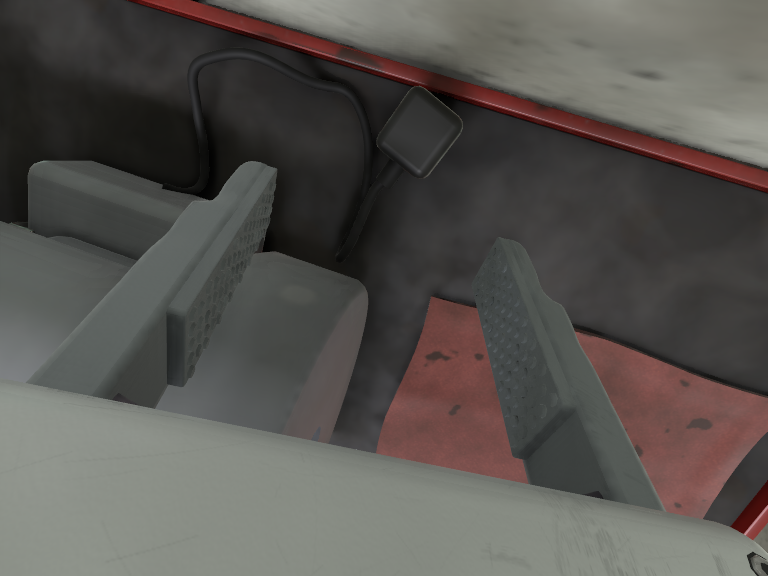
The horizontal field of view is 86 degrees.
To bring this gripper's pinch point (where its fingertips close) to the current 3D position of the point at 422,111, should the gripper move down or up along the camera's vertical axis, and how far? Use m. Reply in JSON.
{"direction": "up", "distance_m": 0.072}

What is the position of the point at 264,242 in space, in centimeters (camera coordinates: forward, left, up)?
(30.4, 8.9, 3.4)

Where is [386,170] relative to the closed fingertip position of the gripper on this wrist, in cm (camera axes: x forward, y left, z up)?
(9.1, -0.2, 4.5)

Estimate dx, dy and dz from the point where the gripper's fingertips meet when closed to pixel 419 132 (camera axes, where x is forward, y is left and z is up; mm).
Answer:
(77, -19, 62)

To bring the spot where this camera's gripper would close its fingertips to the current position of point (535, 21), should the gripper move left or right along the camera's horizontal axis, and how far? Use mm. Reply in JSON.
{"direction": "right", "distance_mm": 46}

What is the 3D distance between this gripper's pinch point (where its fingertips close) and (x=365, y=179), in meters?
0.136

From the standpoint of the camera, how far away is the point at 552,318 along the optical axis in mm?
108

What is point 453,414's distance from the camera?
1.027 ft

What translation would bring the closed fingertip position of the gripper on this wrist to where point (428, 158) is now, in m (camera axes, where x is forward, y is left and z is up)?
(0.080, -0.025, 0.049)

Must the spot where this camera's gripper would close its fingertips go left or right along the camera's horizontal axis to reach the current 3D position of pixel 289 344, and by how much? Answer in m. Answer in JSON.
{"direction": "left", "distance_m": 0.031}

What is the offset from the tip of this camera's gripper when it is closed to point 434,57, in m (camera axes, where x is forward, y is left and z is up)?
(0.068, -0.026, 0.097)

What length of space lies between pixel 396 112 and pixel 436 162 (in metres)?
0.034

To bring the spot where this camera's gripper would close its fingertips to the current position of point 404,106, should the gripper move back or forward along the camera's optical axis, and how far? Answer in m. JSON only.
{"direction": "forward", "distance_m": 0.075}

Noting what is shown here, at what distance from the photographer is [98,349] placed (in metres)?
0.061

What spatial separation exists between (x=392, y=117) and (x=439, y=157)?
0.110 ft

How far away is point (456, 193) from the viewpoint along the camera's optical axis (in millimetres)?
269

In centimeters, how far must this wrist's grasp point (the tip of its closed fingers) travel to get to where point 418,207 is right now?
13.7

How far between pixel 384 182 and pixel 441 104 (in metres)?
0.051

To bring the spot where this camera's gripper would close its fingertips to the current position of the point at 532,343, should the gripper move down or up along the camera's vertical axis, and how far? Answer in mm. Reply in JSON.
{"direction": "down", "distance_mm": 36}

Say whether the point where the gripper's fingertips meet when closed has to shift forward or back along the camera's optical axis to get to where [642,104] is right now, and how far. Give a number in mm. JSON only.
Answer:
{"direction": "forward", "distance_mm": 34}
